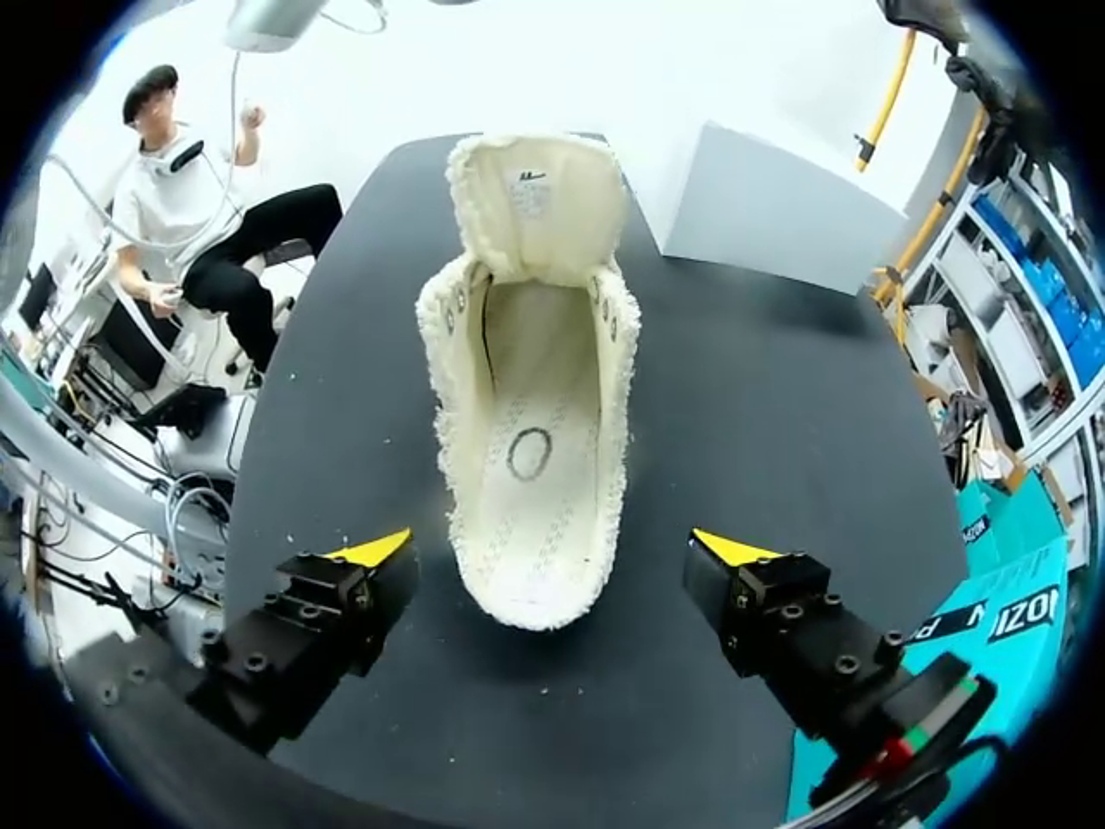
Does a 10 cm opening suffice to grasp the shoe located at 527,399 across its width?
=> yes
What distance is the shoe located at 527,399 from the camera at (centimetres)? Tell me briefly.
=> 21 cm or so.
